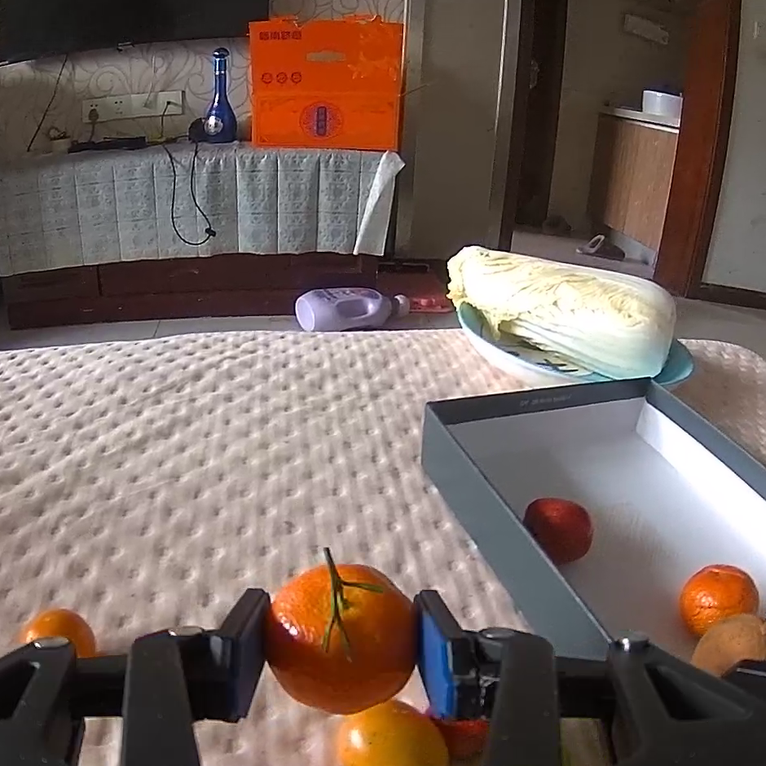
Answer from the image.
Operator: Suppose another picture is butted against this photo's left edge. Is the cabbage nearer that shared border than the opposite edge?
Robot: no
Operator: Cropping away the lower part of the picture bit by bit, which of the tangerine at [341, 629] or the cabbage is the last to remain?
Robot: the cabbage
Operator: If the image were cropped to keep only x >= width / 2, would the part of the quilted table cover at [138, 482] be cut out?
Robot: yes
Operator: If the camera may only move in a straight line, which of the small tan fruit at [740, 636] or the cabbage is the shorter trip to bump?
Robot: the small tan fruit
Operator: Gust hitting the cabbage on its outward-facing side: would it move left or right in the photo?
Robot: left
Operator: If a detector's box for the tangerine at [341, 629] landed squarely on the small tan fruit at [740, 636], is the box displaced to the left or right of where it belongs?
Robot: right
